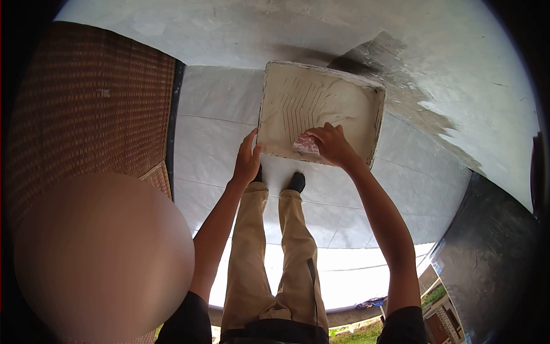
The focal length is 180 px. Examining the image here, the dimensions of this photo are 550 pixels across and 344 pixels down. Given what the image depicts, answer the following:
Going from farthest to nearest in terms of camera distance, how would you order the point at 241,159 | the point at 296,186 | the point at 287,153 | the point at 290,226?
the point at 296,186 → the point at 290,226 → the point at 287,153 → the point at 241,159

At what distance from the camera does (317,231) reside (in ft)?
3.984

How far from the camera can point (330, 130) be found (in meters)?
0.394

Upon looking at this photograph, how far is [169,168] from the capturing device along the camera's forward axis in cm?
102.8

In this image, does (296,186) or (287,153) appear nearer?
(287,153)

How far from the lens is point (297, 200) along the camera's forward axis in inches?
39.54

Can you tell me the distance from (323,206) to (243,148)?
0.843 meters

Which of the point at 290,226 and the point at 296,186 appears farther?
the point at 296,186

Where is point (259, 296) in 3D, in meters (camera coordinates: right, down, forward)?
(-0.050, 0.396, 0.483)

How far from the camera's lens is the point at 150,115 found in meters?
0.693

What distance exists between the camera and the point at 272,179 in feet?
3.464

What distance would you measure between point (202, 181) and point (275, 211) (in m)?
0.502

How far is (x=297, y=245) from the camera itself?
70.8 cm

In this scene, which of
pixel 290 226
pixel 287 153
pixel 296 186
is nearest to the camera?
pixel 287 153

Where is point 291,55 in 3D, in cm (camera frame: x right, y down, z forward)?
(6.1, -44.5, 53.7)

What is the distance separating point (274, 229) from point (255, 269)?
0.630m

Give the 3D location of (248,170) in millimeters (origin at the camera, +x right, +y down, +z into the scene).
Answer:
(-65, -15, 440)

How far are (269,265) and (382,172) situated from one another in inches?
46.68

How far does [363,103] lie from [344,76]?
11.7cm

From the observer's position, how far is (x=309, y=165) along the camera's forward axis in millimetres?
1041

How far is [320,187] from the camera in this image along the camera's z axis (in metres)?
1.097

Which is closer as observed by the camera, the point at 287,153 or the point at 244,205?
the point at 287,153

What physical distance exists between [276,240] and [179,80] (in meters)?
1.274
